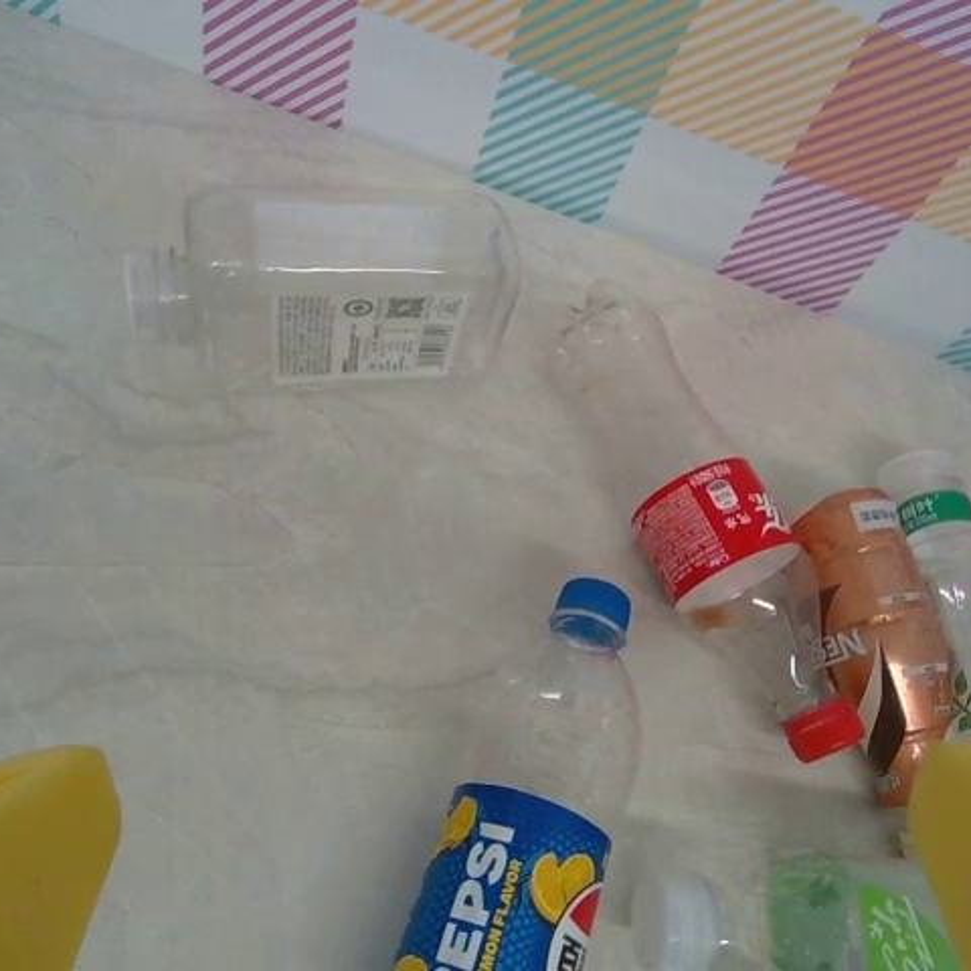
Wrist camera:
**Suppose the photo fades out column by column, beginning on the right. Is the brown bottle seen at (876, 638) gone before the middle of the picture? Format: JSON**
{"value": "yes"}

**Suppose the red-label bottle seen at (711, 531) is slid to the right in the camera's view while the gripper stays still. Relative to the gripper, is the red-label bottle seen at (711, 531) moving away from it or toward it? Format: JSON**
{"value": "away from it"}

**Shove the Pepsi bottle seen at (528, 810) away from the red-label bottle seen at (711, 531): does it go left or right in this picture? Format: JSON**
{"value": "left"}

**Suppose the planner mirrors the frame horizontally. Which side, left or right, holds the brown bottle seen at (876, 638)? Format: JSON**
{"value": "left"}

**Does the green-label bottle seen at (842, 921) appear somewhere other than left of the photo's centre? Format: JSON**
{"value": "yes"}

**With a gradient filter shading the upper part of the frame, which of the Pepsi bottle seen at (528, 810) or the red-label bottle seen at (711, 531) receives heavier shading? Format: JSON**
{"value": "the red-label bottle"}

